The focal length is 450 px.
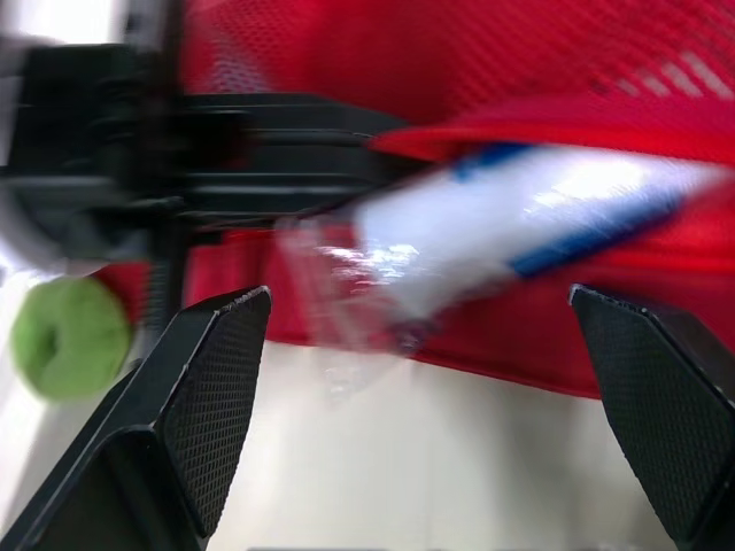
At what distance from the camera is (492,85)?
0.127m

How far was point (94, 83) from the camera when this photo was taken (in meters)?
0.094

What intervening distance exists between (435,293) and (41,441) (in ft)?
0.778

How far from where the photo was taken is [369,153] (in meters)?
0.106

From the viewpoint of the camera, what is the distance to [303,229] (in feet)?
0.365

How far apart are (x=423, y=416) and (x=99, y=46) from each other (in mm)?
123

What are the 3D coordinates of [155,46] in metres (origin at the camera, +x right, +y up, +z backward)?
(-0.049, 0.052, -0.102)

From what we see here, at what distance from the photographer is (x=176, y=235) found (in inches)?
4.51

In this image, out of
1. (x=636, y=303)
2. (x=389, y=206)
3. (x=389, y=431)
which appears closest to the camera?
(x=636, y=303)

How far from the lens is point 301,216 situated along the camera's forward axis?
0.358ft

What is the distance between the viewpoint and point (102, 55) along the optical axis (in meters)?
0.096

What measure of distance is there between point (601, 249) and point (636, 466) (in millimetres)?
43

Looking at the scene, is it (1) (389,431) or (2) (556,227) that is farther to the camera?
(1) (389,431)

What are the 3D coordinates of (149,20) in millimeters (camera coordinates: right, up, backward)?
(-51, 58, -102)

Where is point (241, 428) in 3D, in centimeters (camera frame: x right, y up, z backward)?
(-2.4, -2.8, -8.2)

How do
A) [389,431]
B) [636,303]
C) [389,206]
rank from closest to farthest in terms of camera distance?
[636,303], [389,206], [389,431]

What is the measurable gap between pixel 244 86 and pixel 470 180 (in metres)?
0.106

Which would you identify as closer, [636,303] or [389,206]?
[636,303]

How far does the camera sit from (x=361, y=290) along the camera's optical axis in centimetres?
11.0

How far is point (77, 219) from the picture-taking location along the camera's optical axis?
10.1cm

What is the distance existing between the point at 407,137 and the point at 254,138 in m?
0.037

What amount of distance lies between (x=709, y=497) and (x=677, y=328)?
0.93 inches

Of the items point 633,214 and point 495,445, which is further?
point 495,445
